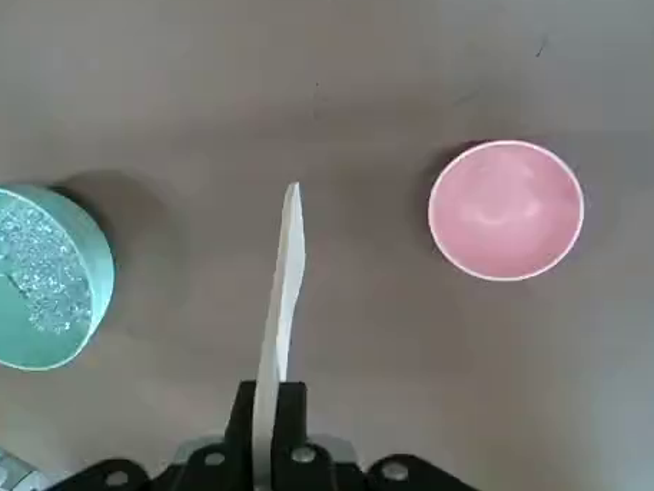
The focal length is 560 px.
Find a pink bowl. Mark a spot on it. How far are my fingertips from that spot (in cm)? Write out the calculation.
Where the fingertips would meet: pixel (276, 404), depth ≈ 15.6 cm
Pink bowl: pixel (507, 203), depth ≈ 49.5 cm
Forward = object depth - fingertip depth = 49.5 - 15.6 = 33.9 cm
Right of the fingertips ≈ 18.8 cm
Down from the fingertips ≈ -6.0 cm
Straight-line distance = √(forward² + right² + down²) = √(33.9² + 18.8² + (-6.0)²) = 39.2 cm
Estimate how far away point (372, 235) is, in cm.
54.4
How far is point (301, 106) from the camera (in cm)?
52.3
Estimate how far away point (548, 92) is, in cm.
46.7
